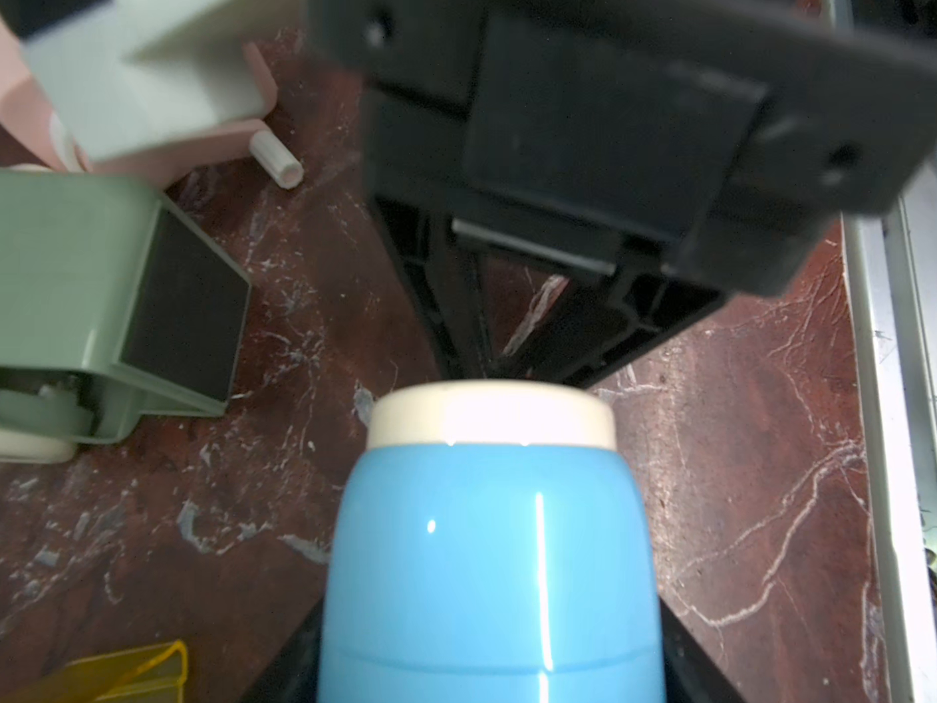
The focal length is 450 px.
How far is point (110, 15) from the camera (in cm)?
7.5
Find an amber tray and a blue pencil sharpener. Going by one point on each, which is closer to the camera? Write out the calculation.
Amber tray: pixel (57, 702), depth ≈ 9.7 cm
Blue pencil sharpener: pixel (491, 562), depth ≈ 5.8 cm
Compare the depths: 5.8 < 9.7
Closer: blue pencil sharpener
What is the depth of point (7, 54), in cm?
12.8
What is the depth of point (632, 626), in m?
0.063
